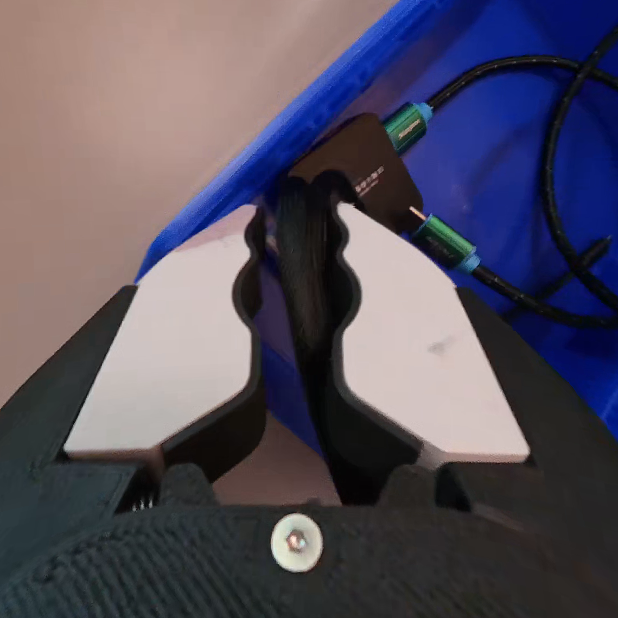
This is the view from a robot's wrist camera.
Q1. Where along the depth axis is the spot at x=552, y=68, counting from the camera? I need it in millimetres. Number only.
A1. 253

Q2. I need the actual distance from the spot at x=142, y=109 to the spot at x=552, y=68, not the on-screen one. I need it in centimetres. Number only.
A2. 24.5

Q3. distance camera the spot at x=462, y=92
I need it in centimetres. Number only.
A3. 23.6

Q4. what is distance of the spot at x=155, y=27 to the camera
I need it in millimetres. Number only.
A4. 182

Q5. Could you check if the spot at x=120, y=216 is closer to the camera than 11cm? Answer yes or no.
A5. no

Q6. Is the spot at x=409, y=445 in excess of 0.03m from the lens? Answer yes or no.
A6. yes

